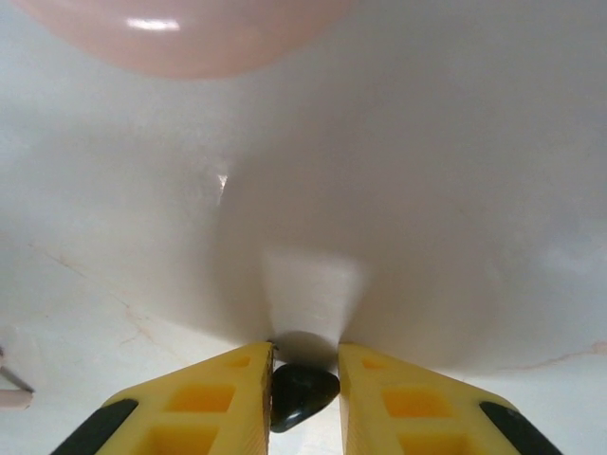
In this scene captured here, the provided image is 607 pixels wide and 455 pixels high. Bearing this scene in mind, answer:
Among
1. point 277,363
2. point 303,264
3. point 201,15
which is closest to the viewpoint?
point 201,15

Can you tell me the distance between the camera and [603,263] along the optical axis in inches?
2.60

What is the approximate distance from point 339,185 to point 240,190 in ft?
0.06

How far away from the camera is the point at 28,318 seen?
0.333ft

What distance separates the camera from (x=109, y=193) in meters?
0.07

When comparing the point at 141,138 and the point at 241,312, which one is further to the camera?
the point at 241,312

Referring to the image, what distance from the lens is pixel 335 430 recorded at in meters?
0.12

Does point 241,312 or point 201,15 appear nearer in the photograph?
point 201,15

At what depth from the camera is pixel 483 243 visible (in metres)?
0.07

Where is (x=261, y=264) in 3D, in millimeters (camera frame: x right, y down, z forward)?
(-8, 8, 77)

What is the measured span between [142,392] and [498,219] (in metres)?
0.07

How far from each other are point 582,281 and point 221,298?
73mm

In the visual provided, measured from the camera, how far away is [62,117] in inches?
2.50

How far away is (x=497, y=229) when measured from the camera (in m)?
0.07

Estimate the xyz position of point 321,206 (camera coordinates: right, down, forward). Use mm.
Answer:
(3, -4, 67)

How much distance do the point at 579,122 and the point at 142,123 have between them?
6.7 cm

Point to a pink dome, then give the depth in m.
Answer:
(190, 33), 0.053 m

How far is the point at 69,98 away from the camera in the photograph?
2.41 inches
